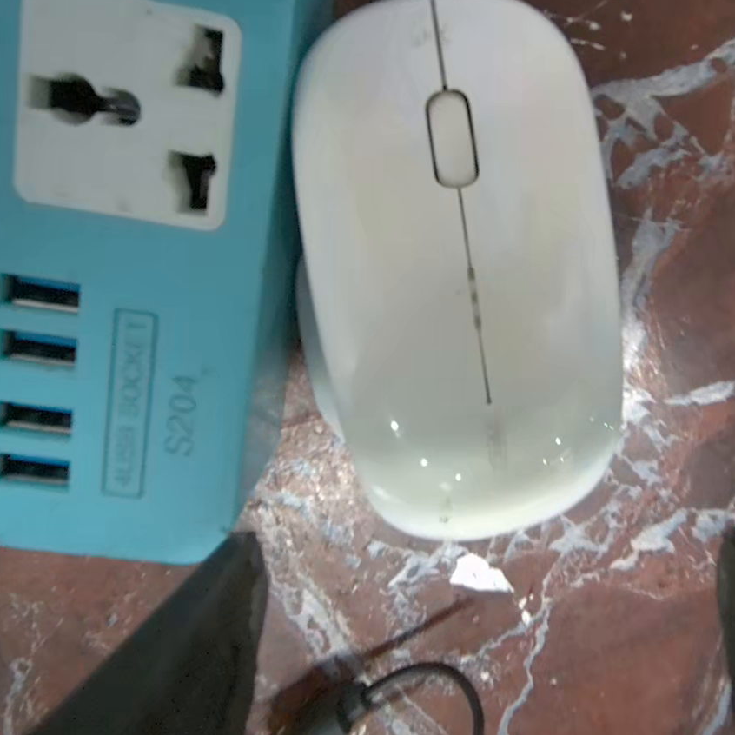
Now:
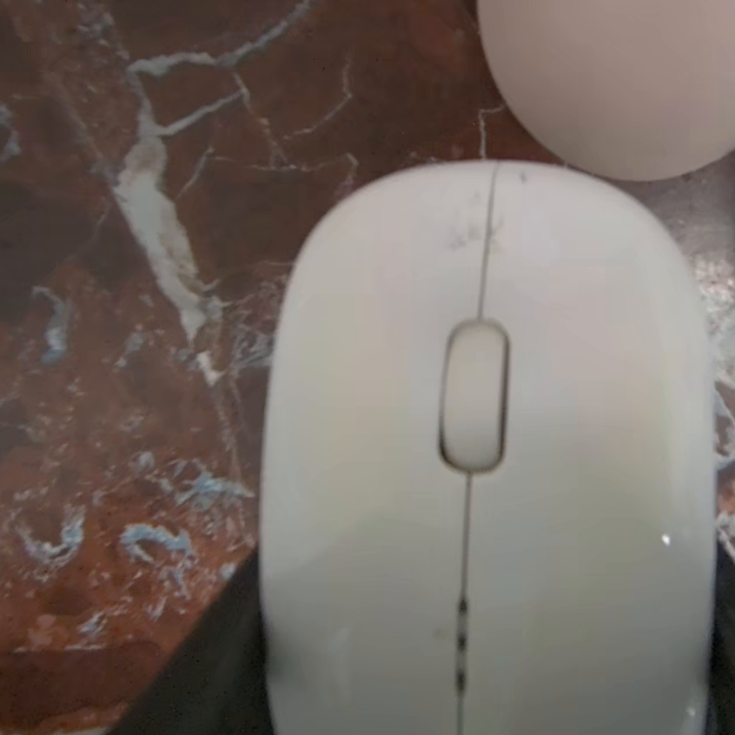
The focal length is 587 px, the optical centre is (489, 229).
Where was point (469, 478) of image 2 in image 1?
moved
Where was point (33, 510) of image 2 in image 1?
out of view
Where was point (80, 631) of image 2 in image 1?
out of view
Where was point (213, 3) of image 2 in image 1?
out of view
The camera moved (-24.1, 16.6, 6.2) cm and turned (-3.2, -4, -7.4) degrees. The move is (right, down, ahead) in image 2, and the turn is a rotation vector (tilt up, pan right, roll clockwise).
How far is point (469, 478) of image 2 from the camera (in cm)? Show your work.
Same point in image 1: it moved, so can't triangulate
Depth ~ 6.7 cm
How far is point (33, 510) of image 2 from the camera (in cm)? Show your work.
Same point in image 1: out of view, so can't triangulate
Depth ~ 13.6 cm
